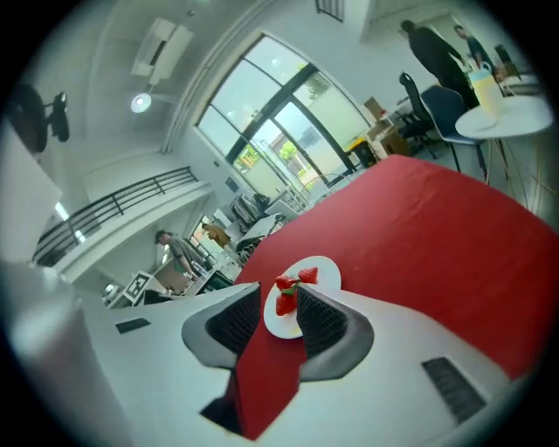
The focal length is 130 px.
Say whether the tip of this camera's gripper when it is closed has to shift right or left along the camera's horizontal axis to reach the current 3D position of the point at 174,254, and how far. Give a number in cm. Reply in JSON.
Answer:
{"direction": "left", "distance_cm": 147.6}

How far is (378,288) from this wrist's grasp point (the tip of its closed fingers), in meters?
0.128

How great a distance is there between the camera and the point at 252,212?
3.498m

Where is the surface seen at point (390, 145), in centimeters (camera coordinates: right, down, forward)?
(178.5, -122.7, 155.4)

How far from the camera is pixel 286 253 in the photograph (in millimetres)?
385

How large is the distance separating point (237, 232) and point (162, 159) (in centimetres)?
343.5

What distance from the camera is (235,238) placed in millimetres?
4013

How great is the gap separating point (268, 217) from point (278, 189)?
100.3 centimetres

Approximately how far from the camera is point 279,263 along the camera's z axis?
0.365 m

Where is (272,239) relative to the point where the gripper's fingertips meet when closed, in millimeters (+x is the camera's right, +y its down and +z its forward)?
(-19, 24, 464)

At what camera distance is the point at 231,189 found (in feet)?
12.424

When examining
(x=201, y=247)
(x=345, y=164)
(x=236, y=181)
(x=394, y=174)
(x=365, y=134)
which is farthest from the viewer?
(x=201, y=247)

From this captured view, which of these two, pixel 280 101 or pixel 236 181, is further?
pixel 236 181

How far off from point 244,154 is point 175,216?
9.495ft

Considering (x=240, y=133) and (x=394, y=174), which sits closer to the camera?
(x=394, y=174)

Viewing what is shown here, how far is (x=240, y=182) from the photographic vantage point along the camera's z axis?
3572 mm

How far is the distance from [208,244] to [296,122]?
18.211 feet

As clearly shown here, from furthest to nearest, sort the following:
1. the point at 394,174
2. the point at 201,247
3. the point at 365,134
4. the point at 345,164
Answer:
the point at 201,247, the point at 345,164, the point at 365,134, the point at 394,174

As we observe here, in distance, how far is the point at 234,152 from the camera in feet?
11.187

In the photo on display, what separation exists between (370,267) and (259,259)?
0.405 metres

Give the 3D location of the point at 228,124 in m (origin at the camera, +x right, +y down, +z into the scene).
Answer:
(-1.416, -2.741, 3.074)

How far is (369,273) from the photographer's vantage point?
0.487ft

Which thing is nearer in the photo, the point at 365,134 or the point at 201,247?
the point at 365,134

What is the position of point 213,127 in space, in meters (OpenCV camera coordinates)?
(-1.950, -2.839, 3.201)

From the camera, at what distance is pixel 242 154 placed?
11.305ft

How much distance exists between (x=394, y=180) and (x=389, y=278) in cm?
24.3

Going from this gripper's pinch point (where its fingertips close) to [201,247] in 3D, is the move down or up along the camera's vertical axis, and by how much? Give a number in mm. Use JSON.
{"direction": "down", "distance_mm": 1151}
